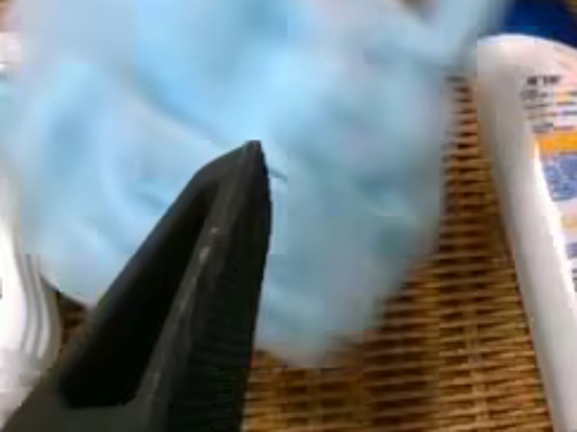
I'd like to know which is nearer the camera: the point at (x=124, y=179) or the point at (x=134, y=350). point at (x=134, y=350)
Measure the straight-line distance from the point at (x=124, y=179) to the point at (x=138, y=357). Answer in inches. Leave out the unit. 4.2
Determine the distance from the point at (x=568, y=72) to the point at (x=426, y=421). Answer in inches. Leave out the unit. 5.3
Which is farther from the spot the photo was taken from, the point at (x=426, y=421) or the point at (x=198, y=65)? point at (x=426, y=421)
